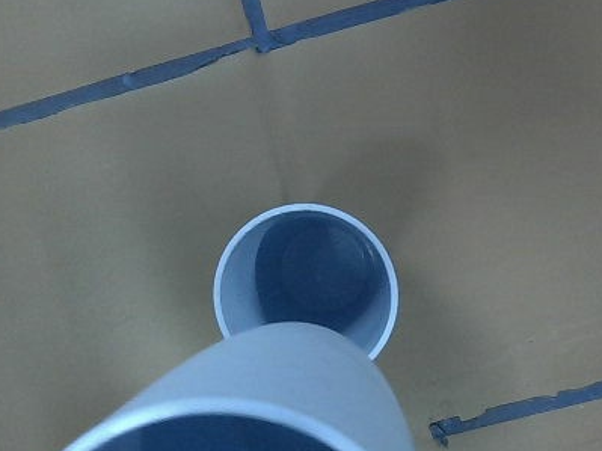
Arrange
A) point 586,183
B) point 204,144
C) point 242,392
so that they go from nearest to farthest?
1. point 242,392
2. point 586,183
3. point 204,144

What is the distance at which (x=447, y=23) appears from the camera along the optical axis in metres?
0.38

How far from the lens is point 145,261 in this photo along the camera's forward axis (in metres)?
0.41

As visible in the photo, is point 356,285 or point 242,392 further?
point 356,285

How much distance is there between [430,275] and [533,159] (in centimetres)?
8.6

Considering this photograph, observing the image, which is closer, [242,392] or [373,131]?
[242,392]

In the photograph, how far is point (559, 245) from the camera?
0.38 meters

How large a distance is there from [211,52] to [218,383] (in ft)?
0.93

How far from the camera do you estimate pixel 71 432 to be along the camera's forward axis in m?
0.43

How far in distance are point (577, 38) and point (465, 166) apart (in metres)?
0.09

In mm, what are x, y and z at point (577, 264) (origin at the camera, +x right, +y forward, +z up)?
(154, 377, -22)

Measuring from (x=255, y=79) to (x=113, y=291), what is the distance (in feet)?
0.48

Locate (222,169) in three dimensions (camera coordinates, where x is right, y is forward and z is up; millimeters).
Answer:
(-44, 401, 31)

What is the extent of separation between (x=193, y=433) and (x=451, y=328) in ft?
0.71

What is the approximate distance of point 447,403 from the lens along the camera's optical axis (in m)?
0.39

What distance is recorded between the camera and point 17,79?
16.28 inches

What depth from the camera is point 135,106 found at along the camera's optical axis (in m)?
0.41

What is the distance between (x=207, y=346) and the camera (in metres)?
0.41

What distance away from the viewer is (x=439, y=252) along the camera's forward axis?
387 millimetres

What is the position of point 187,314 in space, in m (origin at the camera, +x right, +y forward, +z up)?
(-0.065, 0.411, -0.052)

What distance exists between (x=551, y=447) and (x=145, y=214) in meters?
0.27

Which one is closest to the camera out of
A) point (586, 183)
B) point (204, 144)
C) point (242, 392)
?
point (242, 392)
